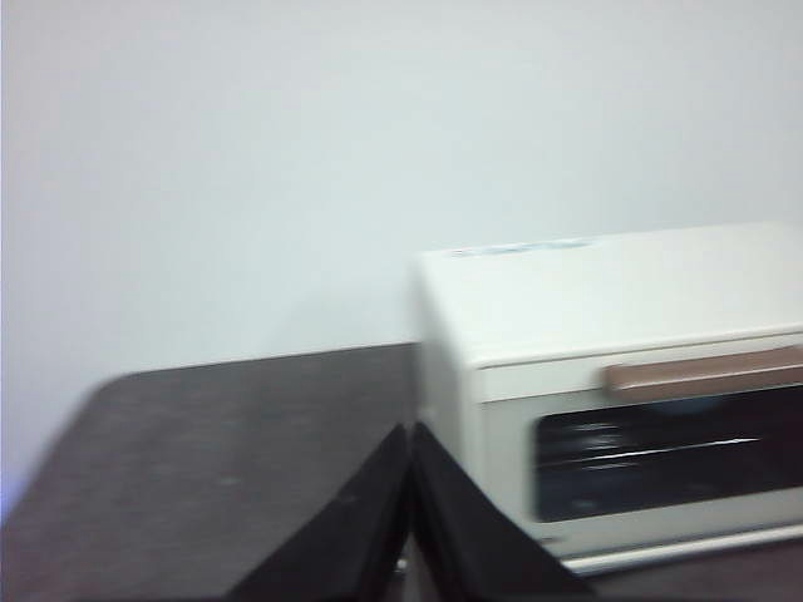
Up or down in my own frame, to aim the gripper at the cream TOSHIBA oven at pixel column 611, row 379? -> down
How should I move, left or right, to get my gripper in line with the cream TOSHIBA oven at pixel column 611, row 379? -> right
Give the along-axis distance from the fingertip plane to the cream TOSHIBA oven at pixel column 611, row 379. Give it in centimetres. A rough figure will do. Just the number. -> 19
